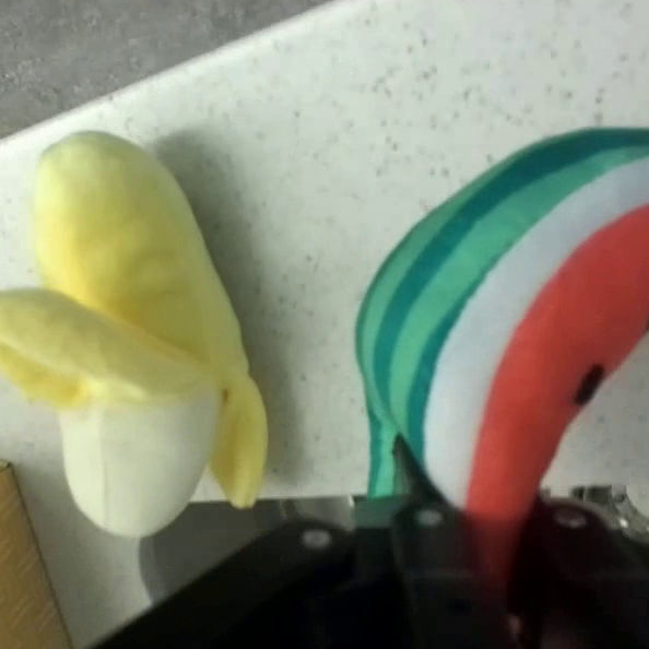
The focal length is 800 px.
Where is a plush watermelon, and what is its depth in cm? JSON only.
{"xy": [522, 285], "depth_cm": 12.3}
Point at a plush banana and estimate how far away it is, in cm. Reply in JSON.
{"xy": [115, 343], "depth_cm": 21.3}
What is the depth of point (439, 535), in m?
0.122
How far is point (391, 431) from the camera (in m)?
0.155
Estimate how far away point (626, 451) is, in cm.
22.1
